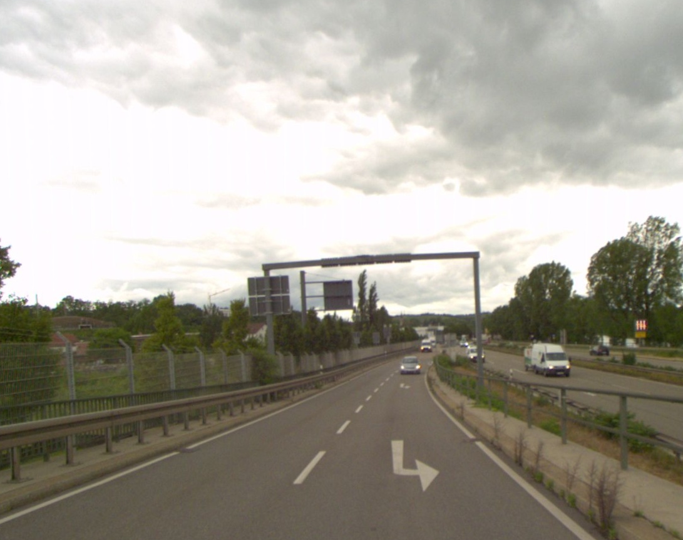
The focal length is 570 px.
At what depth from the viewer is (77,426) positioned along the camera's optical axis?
9.35 meters

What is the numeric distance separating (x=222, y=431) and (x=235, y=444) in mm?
2156

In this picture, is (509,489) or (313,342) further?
(313,342)

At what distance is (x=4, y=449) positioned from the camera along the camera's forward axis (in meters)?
7.67

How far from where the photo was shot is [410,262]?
30.6 m

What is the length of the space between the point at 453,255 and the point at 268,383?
39.3 ft

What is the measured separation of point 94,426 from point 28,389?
227cm

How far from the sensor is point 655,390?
107 ft

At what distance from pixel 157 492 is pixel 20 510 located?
174 centimetres

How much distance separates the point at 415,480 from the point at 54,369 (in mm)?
7023

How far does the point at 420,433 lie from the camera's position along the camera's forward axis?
1362 centimetres

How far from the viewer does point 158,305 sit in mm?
19684

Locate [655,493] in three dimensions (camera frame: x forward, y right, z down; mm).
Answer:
(5900, 3571, 2505)

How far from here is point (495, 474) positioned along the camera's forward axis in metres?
8.13

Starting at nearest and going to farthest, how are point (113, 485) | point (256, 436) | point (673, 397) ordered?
point (113, 485) < point (256, 436) < point (673, 397)

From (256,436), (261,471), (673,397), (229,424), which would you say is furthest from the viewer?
(673,397)

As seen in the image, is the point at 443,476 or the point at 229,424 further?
the point at 229,424

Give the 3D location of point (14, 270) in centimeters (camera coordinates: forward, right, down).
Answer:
(1183, -633, 10)

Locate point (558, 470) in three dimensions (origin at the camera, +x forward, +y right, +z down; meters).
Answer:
(7.55, 3.09, 2.81)

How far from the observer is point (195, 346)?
19992 millimetres

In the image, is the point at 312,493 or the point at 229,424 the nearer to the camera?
the point at 312,493

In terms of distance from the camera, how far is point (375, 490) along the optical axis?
7387mm

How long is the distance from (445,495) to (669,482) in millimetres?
9380
